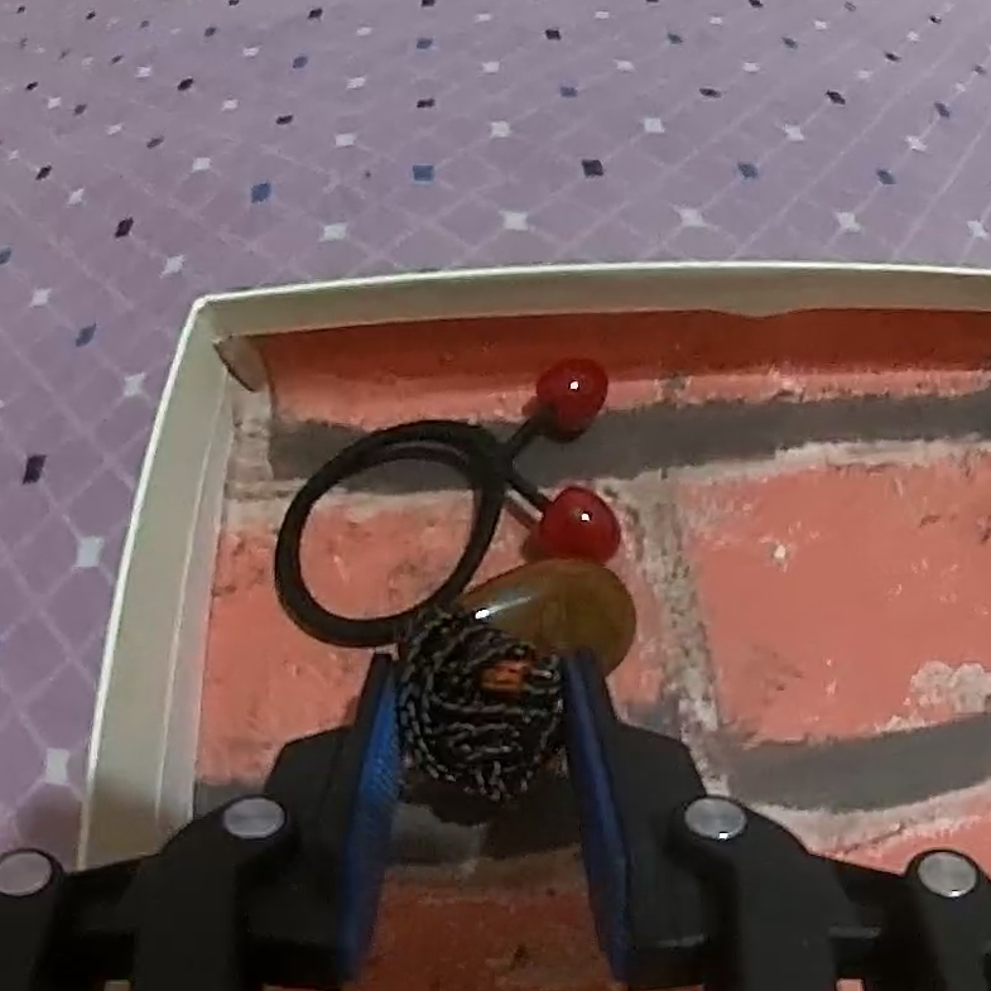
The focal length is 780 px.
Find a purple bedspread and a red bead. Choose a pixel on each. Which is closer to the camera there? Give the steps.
Purple bedspread: pixel (130, 144), depth ≈ 26.9 cm
Red bead: pixel (578, 525), depth ≈ 14.9 cm
Depths: 14.9 < 26.9
Closer to the camera: red bead
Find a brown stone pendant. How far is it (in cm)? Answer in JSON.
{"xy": [564, 606], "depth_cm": 12.6}
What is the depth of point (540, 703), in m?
0.108
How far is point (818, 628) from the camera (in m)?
0.145
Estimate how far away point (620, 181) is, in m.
0.228
